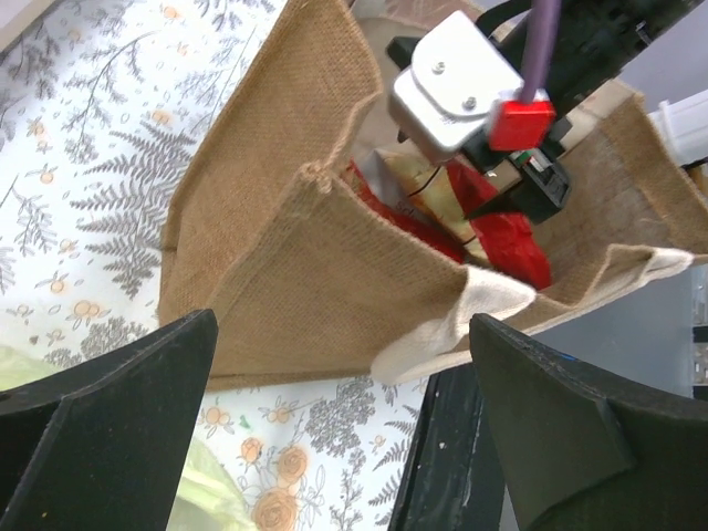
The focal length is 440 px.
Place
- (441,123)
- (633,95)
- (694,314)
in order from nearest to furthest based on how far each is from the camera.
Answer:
(441,123), (633,95), (694,314)

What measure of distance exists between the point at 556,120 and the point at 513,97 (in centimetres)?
8.1

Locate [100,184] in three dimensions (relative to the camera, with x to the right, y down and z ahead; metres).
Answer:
(-0.203, -0.071, 0.356)

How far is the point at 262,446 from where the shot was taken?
1.209 feet

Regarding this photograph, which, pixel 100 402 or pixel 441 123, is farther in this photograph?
pixel 441 123

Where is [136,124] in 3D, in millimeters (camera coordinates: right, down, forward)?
(-185, -128, 381)

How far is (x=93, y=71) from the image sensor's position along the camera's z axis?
14.72 inches

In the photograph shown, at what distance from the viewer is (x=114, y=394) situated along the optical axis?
85 millimetres

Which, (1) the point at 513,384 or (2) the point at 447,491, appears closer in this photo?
(1) the point at 513,384

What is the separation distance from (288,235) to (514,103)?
106mm

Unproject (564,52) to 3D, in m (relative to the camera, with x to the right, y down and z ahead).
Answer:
(0.110, -0.109, 0.216)

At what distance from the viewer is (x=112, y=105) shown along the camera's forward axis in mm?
375

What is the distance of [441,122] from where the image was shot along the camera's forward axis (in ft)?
0.589

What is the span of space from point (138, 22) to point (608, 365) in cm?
71.2

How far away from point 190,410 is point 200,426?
249 mm

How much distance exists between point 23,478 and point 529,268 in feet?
1.186

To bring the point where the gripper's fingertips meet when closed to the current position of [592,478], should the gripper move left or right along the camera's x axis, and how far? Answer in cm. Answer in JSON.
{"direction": "right", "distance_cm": 4.5}

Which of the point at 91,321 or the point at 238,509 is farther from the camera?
the point at 91,321

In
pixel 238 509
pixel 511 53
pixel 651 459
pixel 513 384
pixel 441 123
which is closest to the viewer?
pixel 651 459

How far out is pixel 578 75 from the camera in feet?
0.720

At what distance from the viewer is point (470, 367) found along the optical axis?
0.496m

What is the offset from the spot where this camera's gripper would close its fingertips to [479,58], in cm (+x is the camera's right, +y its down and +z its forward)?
(5.7, -10.5, 2.8)

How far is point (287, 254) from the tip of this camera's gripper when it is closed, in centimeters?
4.2

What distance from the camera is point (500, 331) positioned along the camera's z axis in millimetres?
122

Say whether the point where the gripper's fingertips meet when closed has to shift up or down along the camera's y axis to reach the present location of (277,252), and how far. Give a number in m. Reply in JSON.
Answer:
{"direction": "up", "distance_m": 0.025}

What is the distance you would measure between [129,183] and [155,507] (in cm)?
32.4

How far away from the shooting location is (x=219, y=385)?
1.144ft
